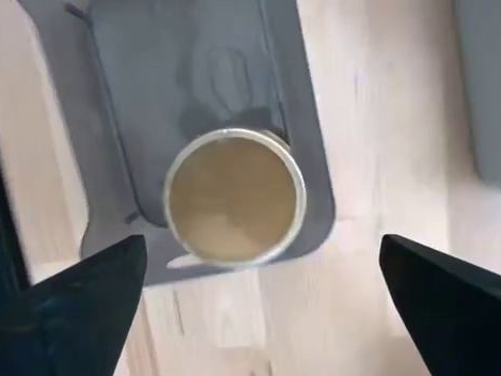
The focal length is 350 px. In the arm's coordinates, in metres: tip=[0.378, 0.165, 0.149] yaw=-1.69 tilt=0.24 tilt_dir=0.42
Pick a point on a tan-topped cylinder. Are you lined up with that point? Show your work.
Tan-topped cylinder: at (234, 197)
Spot straight below the gripper: (269, 226)
Gap right in the image: about -0.014 m
Gap up in the image: about 0.011 m
Image right, in the arm's axes = (cos(yaw), sin(yaw)) = (cos(-1.69), sin(-1.69)) = (-0.119, -0.993)
Image up, in the arm's axes = (-sin(yaw), cos(yaw)) = (0.993, -0.119)
Move = gap right * image right + gap up * image up = -0.014 * (-0.119, -0.993) + 0.011 * (0.993, -0.119) = (0.013, 0.013) m
Target = tip + move = (0.378, 0.165) + (0.013, 0.013) = (0.391, 0.178) m
Distance to move = sqrt(0.013^2 + 0.013^2) = 0.018 m
Lined up (within 0.02 m)? 0.018 < 0.02, so yes
